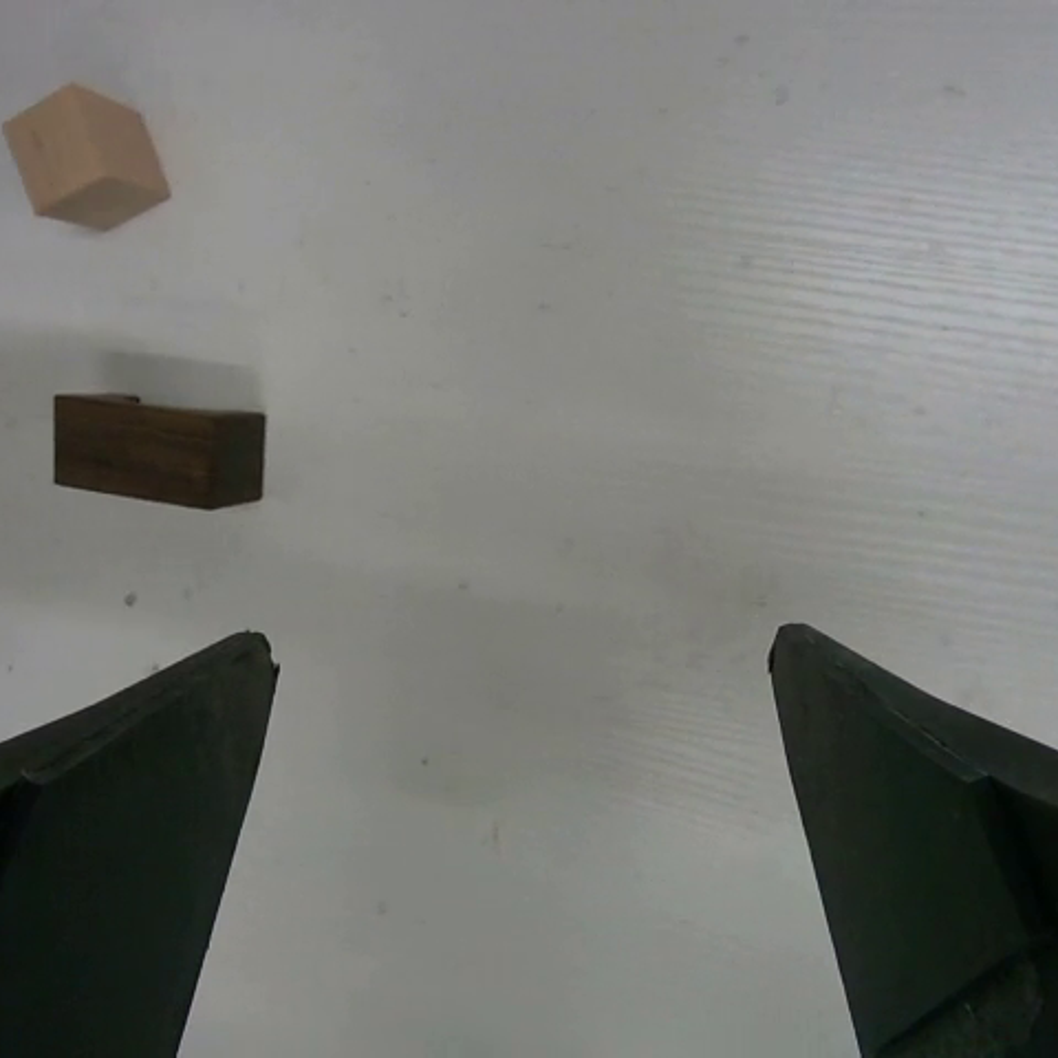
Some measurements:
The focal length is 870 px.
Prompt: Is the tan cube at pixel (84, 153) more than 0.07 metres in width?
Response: nope

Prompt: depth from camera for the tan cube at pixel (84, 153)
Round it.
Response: 0.26 metres

